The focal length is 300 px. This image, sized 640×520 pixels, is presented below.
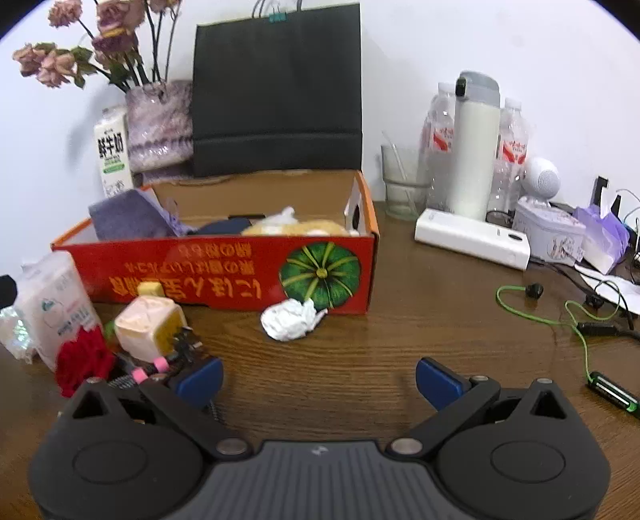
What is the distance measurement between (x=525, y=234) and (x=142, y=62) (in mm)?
623

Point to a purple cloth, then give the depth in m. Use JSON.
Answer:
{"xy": [128, 218], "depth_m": 0.281}

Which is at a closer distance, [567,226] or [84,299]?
[84,299]

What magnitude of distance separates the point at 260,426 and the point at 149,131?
45.2 centimetres

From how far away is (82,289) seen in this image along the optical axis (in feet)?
0.595

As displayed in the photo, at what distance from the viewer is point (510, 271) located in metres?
0.302

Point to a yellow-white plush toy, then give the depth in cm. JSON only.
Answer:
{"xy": [296, 226], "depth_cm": 23.4}

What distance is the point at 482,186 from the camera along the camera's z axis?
0.349 m

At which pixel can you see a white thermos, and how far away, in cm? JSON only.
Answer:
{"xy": [474, 148], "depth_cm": 32.4}

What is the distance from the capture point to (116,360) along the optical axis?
163 millimetres

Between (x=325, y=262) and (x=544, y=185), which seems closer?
(x=325, y=262)

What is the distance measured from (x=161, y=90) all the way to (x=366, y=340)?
0.459 meters

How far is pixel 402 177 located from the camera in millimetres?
391

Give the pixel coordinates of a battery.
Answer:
(612, 394)

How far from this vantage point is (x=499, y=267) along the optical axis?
1.013 feet

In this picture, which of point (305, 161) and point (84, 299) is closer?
point (84, 299)

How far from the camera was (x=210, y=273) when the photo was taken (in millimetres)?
222

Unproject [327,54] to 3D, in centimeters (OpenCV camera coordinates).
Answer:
(0.9, -31.2, 30.7)

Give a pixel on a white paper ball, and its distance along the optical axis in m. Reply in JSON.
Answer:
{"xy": [290, 318], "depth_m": 0.213}

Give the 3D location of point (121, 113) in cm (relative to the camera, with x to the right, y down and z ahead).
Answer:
(-36.2, -31.8, 38.1)

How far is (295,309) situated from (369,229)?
0.261 feet

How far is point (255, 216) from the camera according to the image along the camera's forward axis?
0.434m

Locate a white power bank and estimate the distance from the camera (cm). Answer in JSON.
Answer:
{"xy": [472, 238], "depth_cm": 32.0}
